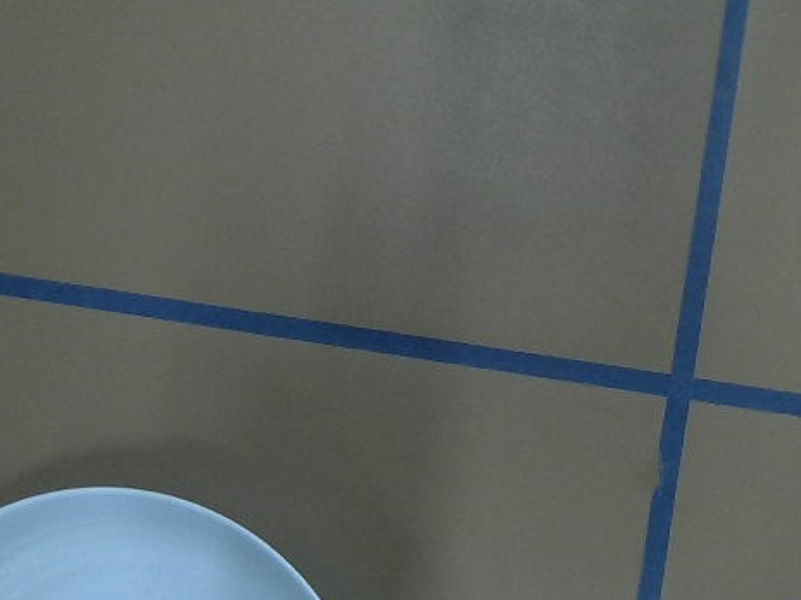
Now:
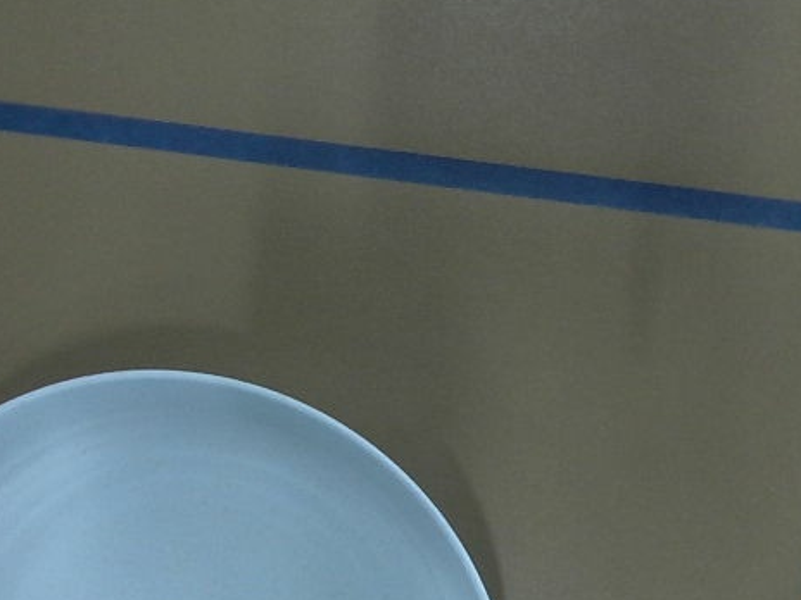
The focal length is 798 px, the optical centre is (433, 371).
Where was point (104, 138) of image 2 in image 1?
[88, 305]
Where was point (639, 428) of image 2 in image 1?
[493, 539]
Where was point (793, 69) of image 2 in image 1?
[610, 267]
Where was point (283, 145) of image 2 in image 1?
[224, 313]
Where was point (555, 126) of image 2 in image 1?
[430, 304]
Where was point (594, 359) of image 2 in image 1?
[459, 483]
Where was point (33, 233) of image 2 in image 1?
[29, 375]
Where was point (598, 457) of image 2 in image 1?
[460, 561]
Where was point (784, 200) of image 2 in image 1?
[605, 364]
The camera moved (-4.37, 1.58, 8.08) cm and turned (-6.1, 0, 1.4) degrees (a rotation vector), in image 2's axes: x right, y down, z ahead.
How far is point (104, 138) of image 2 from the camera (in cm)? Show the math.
Same point in image 1: (88, 305)
Lens distortion: small
Without the rotation = (88, 305) rotated by (6.1, 0, -1.4) degrees = (81, 227)
Shift in y = 227 - 138 = 89 px
Pixels from centre = 227 - 371 = -144 px
Depth = (focal length * move down - pixels from centre * move ahead) / shift = (798 * 1.58 - (-144) * 8.08) / 89 = (1260.84 - (-1163.52)) / 89 = 2424.36 / 89 = 27.2 cm
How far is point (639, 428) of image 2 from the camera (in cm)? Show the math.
Same point in image 1: (493, 539)
Lens distortion: small
Without the rotation = (493, 539) rotated by (6.1, 0, -1.4) degrees = (495, 450)
Shift in x = 495 - 639 = -144 px
Pixels from centre = 495 - 433 = 62 px
Depth = (focal length * move right - pixels from centre * move ahead) / shift = (798 * (-4.37) - 62 * 8.08) / (-144) = (-3487.26 - 500.96) / (-144) = -3988.22 / (-144) = 27.7 cm
